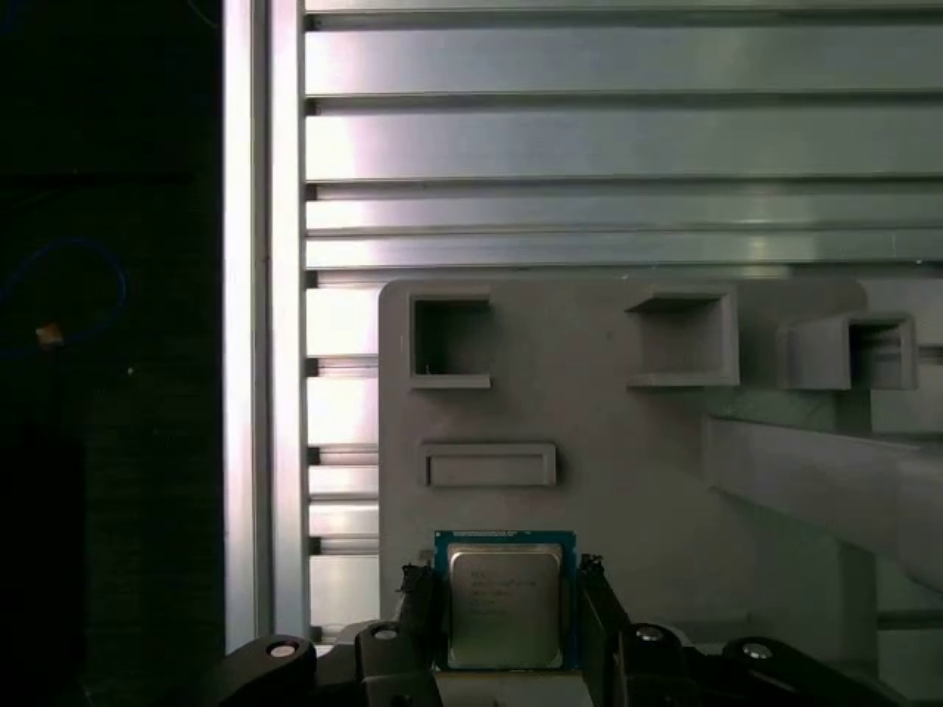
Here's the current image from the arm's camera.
How wide is the grey holder block seen at column 447, row 464, so I know how far to open the claw, in millimetres? Roughly is fine. Answer in a sentence. The width across the grey holder block seen at column 447, row 464 works out to 18 millimetres.
Where along the depth axis is the grey holder block seen at column 447, row 464, counting from the camera, in millimetres? Roughly is fine. Answer in a sentence. The distance from the camera to the grey holder block seen at column 447, row 464 comes out to 245 millimetres.
How long would the grey holder block seen at column 447, row 464 be if I held it up to a ruler, in millimetres? Roughly is fine. Answer in a sentence. Taking its longest dimension, the grey holder block seen at column 447, row 464 measures about 56 millimetres.
